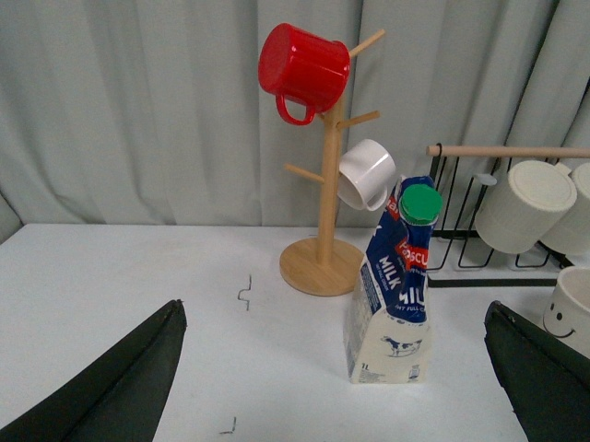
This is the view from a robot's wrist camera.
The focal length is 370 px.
### After giving the photo a quarter turn to the left, is the gripper above or below the cup?
below

### Of the cup and the green cap seen at (x=420, y=204), is the green cap seen at (x=420, y=204) the one that isn't nearer the camera?
no

### If a wipe transition reveals the image starting from the left edge, is the gripper revealed after or before the cup?
before

### Where, left or right, would the green cap seen at (x=420, y=204) be in a left-right mirrored copy of the picture?
left

